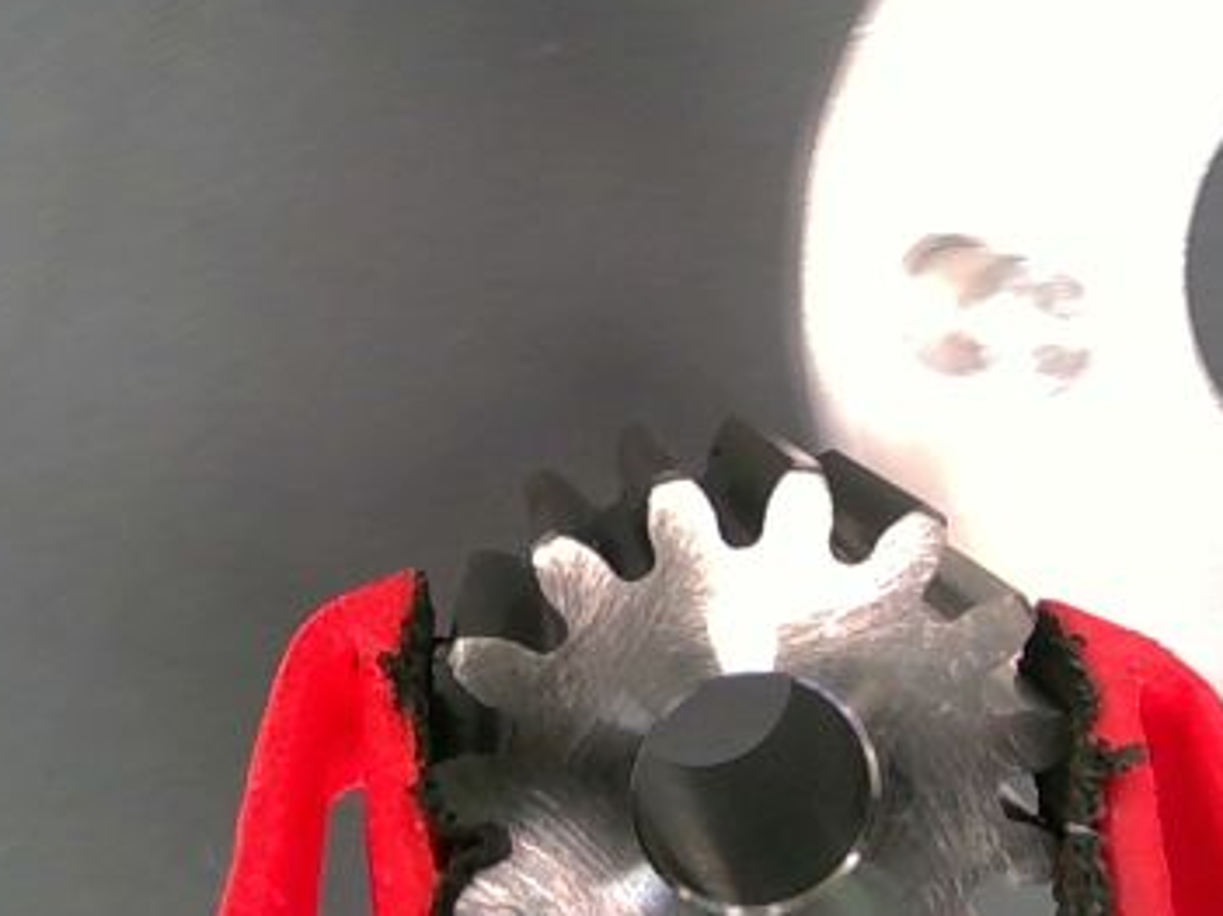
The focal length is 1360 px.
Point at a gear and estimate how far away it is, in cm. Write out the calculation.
Pixel: (757, 785)
Edge pixels: (498, 747), (1029, 794)
Size in the image = √((1029 − 498)² + (794 − 747)²) = 533 px
Real size ≈ 3.5 cm
Distance from the camera = focal length × real size ÷ size in the image = 1360 × 3.5 ÷ 533 = 8.9 cm
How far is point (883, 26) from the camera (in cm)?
14.9
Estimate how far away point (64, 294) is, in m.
0.14
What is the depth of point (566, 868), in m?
0.08
